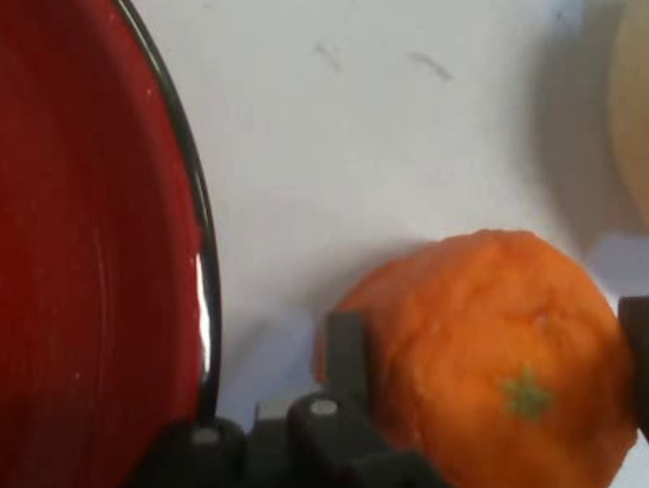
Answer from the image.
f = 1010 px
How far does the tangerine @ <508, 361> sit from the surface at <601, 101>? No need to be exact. 4 inches
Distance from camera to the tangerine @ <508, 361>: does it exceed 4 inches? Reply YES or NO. YES
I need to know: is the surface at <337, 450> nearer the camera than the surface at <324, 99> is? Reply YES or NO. YES
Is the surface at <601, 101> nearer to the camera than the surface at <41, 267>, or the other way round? The surface at <41, 267>
